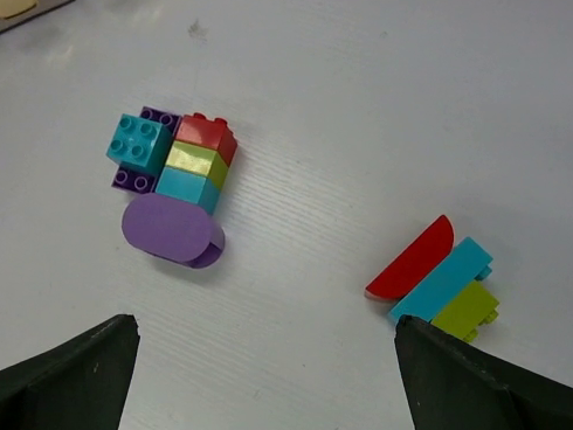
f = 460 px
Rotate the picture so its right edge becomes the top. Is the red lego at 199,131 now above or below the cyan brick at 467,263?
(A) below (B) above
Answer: (A) below
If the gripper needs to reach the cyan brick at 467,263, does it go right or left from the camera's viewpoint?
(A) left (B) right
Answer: (B) right
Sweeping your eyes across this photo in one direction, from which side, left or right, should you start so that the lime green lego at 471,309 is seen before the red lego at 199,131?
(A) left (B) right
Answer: (B) right
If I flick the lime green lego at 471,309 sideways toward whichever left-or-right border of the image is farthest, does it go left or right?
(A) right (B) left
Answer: (B) left
